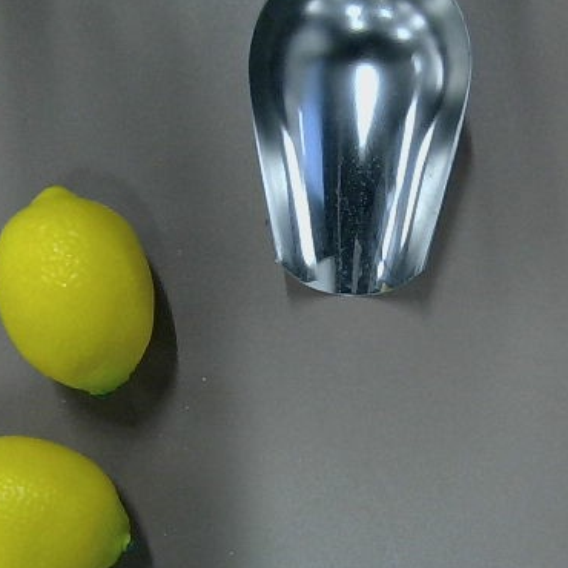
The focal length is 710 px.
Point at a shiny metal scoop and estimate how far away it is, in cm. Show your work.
Location: (359, 54)
Edge pixels: (257, 132), (458, 132)
Apparent size = 458 − 257 = 201 px
Real size ≈ 9.1 cm
Distance from the camera = focal length × real size / apparent size = 710 × 9.1 / 201 = 32.1 cm
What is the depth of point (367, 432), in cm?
35.6
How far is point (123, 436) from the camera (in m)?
0.358
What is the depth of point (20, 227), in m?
0.299
